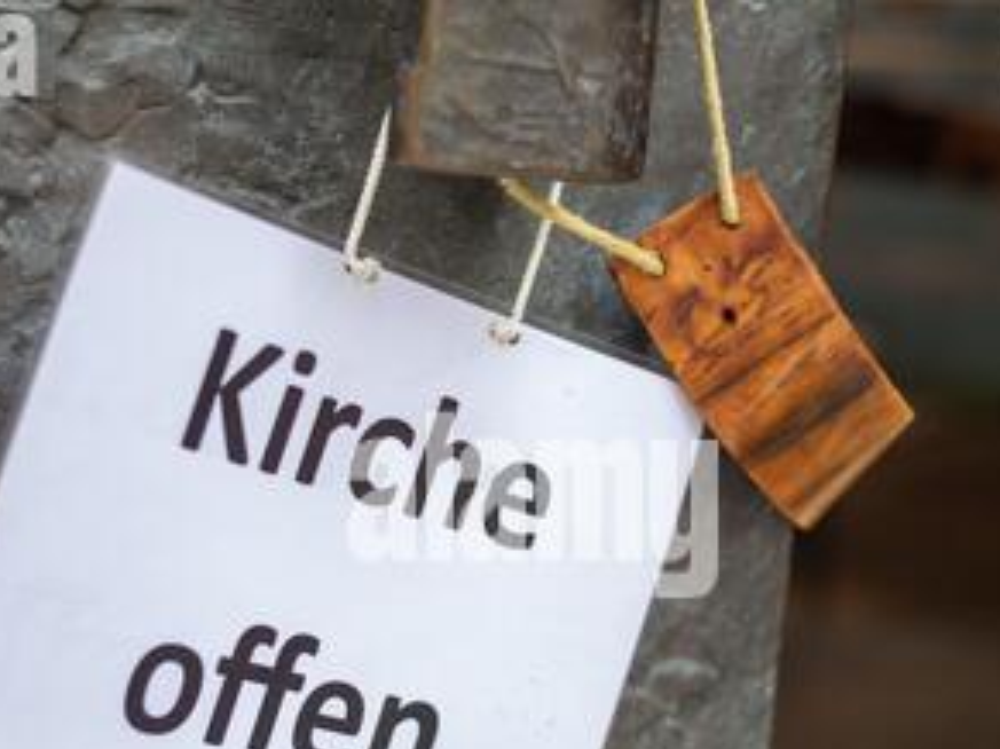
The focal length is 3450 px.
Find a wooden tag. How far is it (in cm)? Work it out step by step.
Pixel: (764, 352)
Edge pixels: (678, 211), (847, 486)
Span in the image = sqrt((847 - 678)**2 + (486 - 211)**2) = 323 px
Real span ~ 10.2 cm
Distance from the camera = focal length * real span / span in the image = 3450 * 10.2 / 323 = 108.9 cm
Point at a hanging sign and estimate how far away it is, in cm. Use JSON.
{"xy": [304, 558], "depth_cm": 104.3}
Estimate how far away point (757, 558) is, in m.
1.194
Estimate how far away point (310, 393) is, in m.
1.034
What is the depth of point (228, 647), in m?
1.037
